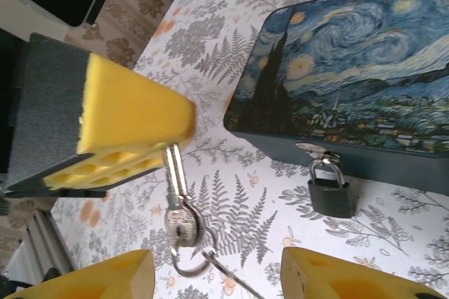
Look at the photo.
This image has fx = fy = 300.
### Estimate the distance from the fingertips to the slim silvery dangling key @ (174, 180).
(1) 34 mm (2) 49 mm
(1)

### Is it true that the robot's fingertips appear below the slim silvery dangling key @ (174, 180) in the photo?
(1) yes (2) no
(1)

